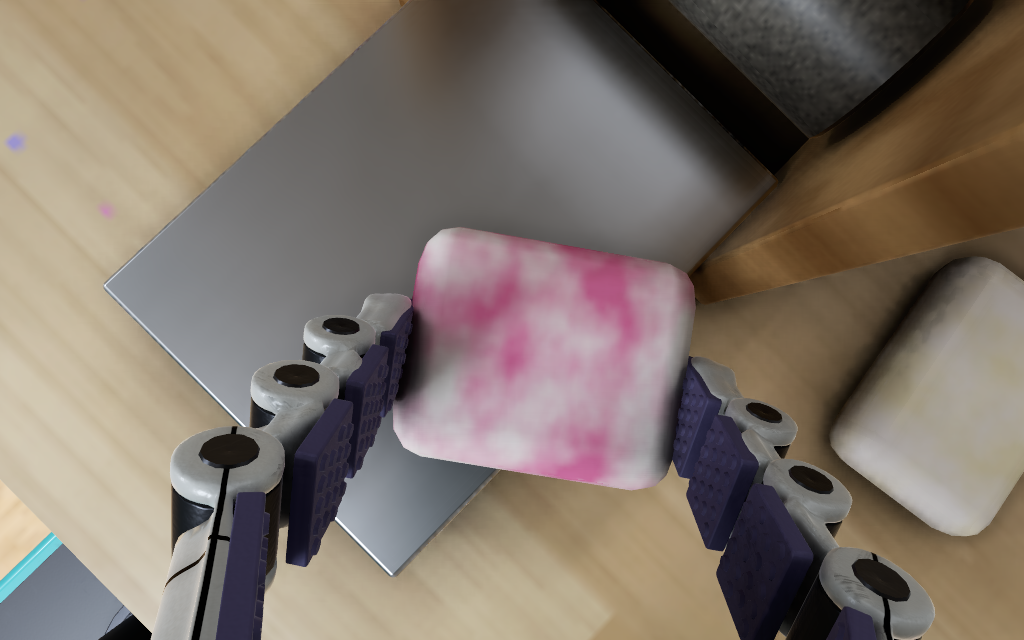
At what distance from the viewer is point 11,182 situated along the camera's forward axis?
0.222 meters

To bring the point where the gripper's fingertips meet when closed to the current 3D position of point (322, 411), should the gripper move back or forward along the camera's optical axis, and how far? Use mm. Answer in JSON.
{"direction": "back", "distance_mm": 44}

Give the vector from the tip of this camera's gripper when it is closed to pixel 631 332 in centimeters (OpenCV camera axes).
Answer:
(2.2, -1.5, 0.2)

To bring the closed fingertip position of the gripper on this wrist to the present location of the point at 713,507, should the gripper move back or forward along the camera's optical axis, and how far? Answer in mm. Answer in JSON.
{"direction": "back", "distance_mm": 24}

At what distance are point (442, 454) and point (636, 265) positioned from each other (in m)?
0.067

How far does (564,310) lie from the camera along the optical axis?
0.491 feet

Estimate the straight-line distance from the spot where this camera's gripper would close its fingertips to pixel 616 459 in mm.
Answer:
24

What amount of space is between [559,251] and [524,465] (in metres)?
0.054

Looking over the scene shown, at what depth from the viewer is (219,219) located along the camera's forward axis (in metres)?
0.195

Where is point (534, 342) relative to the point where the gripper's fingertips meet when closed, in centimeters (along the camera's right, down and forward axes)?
(-0.2, -1.2, 0.0)

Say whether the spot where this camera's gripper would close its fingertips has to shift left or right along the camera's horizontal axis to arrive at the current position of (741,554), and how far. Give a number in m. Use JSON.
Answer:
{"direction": "right", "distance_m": 0.033}

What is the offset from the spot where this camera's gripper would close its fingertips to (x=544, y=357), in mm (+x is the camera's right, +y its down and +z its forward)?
(0, -9, 0)

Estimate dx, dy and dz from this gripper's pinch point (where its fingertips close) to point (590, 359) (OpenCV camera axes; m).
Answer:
(0.012, -0.008, 0.001)

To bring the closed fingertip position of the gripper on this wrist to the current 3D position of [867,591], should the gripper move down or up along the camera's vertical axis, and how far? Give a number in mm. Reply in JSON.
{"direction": "down", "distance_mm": 21}

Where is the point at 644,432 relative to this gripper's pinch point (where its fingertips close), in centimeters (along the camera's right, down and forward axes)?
(2.4, 0.9, 0.0)

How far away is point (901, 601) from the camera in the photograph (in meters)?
0.087

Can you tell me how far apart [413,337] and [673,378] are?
0.064 m

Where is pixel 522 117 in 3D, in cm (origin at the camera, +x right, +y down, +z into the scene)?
(0.3, -6.6, 20.2)

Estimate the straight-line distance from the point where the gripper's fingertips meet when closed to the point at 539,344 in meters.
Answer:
0.012

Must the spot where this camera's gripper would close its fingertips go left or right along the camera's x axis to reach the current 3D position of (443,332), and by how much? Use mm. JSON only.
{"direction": "left", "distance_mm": 24}
